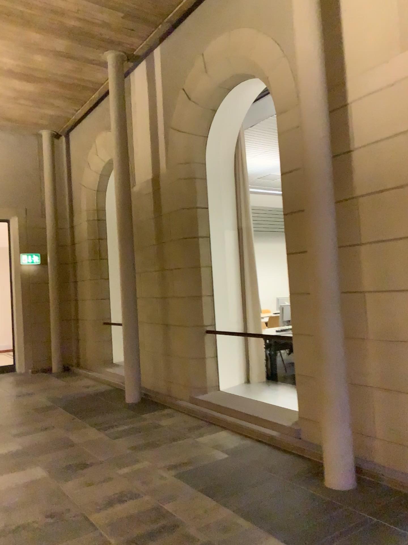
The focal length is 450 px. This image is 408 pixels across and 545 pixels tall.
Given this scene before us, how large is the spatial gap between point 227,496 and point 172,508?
1.30 feet

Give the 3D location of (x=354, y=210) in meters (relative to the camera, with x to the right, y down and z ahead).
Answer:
(1.24, -0.46, 3.70)

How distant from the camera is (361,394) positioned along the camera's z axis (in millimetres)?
3725

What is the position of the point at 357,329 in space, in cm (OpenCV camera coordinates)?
(127, 52, 374)

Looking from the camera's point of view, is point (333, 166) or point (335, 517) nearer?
point (335, 517)

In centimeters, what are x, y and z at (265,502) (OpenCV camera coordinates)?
(42, 158, 303)

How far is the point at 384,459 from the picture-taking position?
140 inches

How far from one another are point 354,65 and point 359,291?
183cm

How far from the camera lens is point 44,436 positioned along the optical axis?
15.3 feet

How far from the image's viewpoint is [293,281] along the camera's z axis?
424 centimetres

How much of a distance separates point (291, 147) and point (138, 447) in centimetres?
315

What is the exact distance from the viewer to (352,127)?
3705 mm

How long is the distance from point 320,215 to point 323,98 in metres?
0.86

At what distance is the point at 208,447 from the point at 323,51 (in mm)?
3429

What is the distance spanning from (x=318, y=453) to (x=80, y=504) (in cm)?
184

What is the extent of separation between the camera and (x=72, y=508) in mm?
3109

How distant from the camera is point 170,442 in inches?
169

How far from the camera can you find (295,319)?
4.27 metres

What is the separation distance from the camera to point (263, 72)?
4.71 metres
